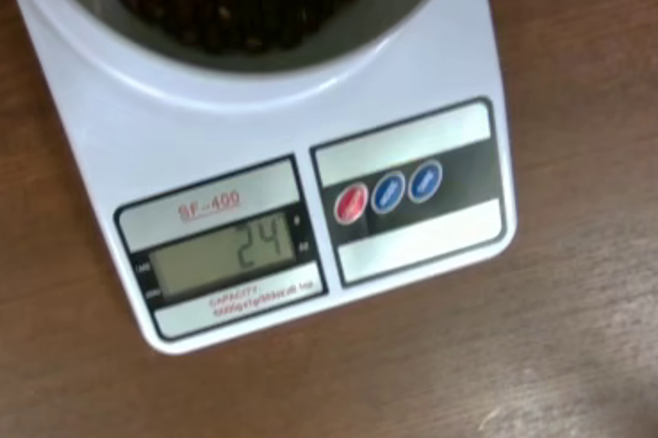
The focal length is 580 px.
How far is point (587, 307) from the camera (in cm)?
25.6
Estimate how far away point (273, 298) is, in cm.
22.5
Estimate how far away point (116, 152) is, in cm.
20.1
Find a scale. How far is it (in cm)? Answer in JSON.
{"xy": [300, 180], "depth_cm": 21.0}
